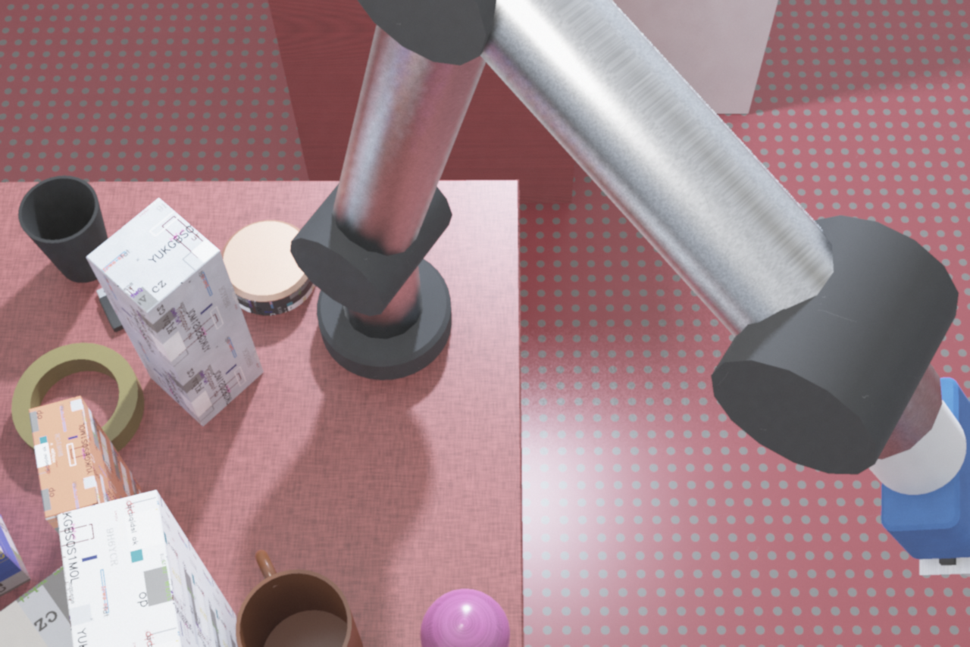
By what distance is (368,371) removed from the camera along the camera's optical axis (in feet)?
3.851

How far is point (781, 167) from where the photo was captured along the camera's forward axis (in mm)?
2342

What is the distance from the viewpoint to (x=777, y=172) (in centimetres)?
233.7

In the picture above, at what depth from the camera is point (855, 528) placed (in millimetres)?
2035

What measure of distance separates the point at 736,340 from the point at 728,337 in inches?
60.30

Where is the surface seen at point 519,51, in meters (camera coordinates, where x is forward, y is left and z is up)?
(0.685, -0.017, 0.138)

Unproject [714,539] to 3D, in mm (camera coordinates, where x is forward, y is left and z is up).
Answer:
(2030, -344, -324)

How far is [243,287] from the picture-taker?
1.196 meters

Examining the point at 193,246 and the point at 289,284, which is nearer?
the point at 193,246

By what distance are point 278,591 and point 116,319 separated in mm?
328

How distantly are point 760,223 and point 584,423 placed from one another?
147.0 cm

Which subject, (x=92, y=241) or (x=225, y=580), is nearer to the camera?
(x=225, y=580)

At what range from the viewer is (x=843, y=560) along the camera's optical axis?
6.601ft

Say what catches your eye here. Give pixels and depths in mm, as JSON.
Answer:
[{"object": "mug", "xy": [295, 611], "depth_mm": 1085}, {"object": "box", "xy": [178, 310], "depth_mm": 1019}]

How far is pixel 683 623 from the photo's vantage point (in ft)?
6.466

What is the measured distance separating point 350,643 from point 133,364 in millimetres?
360

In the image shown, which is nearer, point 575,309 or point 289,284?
point 289,284

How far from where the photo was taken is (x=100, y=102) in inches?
95.52
